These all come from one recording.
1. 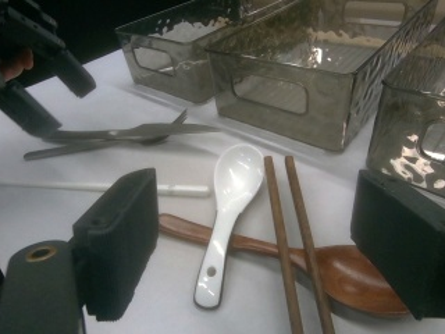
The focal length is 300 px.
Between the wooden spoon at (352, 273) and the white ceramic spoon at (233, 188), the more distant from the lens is the white ceramic spoon.
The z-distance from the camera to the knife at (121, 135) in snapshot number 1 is thirty-two centimetres.
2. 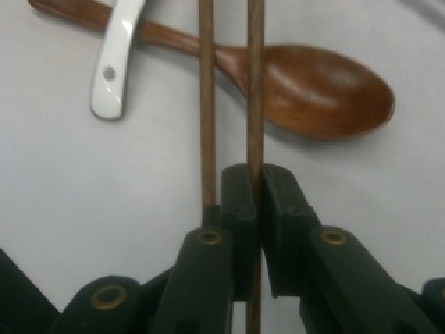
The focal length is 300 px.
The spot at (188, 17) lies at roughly sixteen centimetres from the camera.
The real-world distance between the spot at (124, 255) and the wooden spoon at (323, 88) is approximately eleven centimetres.
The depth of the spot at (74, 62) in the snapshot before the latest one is twenty-eight centimetres.
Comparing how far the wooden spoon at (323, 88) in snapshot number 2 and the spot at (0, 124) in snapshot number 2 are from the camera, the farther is the spot at (0, 124) in snapshot number 2.
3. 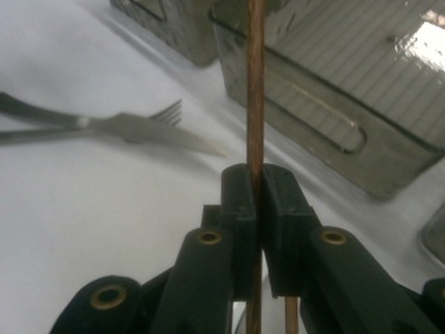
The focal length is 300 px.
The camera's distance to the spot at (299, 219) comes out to seven centimetres.
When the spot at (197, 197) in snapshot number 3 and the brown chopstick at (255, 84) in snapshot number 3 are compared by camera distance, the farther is the spot at (197, 197) in snapshot number 3.
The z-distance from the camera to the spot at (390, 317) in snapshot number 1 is sixteen centimetres.
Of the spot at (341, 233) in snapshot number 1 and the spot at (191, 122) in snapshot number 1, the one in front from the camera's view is the spot at (341, 233) in snapshot number 1.
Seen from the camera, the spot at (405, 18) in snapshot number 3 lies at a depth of twenty-six centimetres.
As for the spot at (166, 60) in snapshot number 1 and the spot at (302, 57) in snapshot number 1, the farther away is the spot at (302, 57) in snapshot number 1.
